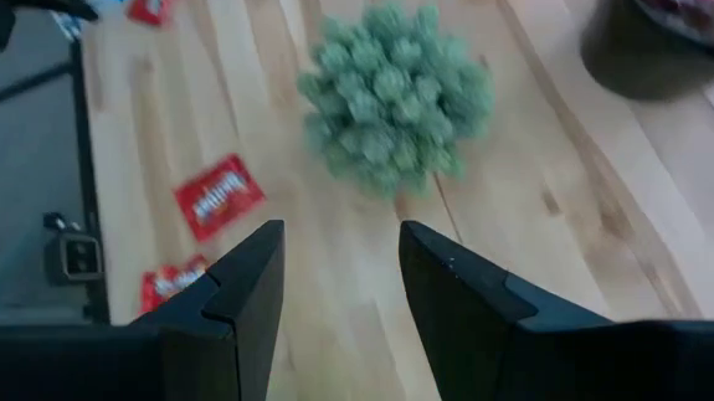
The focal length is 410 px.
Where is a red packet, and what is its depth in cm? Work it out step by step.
Pixel: (219, 196)
Edges: (186, 218), (249, 175)
Apparent span = √((249 − 186)² + (218 − 175)²) = 76 px
True span ≈ 8.1 cm
Distance from the camera = focal length × true span ÷ apparent span = 410 × 8.1 ÷ 76 = 43.7 cm
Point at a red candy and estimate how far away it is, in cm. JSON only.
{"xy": [149, 9], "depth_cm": 51.2}
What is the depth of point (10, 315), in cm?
141.5
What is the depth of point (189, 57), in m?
0.487
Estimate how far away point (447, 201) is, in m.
0.367
